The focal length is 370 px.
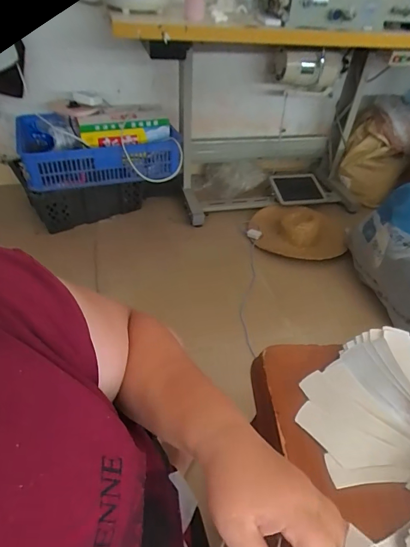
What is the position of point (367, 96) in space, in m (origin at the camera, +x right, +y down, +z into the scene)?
(0.767, -0.837, 1.747)

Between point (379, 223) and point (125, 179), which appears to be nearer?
point (379, 223)

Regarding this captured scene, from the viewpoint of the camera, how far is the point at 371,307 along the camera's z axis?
1.228m

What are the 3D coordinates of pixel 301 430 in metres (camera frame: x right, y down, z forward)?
(0.126, 0.204, 0.480)

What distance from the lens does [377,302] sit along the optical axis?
124.8cm

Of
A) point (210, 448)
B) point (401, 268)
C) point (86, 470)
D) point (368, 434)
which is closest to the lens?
point (86, 470)

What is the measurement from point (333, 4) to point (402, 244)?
2.549ft

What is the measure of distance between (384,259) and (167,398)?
1036mm

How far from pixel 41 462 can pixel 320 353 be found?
444mm

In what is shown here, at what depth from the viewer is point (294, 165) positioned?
6.318ft

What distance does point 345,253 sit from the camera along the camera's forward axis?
142.6 cm

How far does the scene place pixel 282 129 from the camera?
5.917 feet

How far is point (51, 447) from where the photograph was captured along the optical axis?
232 mm

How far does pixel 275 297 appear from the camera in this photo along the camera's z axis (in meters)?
1.326

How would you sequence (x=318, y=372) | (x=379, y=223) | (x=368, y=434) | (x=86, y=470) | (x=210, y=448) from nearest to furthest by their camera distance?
(x=86, y=470) → (x=210, y=448) → (x=368, y=434) → (x=318, y=372) → (x=379, y=223)

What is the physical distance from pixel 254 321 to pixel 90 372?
3.301 ft

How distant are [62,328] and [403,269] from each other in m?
1.095

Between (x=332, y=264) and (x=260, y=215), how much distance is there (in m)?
0.412

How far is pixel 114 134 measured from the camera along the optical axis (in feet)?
4.486

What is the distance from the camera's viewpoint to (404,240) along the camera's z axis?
1.124 metres

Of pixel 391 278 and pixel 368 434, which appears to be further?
pixel 391 278

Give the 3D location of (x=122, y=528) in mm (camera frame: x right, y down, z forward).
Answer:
(-58, 179, 260)

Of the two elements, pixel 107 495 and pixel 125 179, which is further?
pixel 125 179
